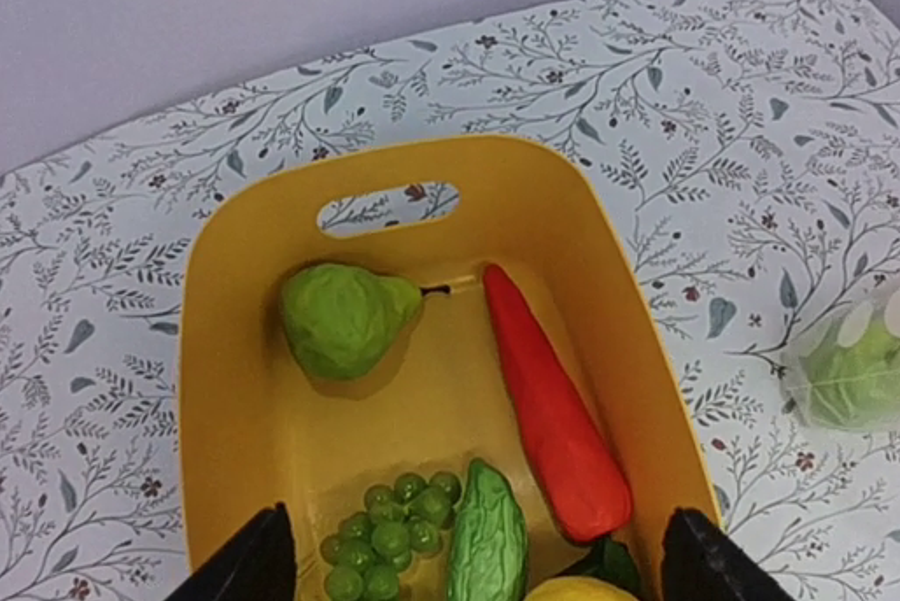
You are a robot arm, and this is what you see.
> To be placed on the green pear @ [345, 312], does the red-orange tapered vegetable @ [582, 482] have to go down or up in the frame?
up
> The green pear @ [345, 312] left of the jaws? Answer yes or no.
yes
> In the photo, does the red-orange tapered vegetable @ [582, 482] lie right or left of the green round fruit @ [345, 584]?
right
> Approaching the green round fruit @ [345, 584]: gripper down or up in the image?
down
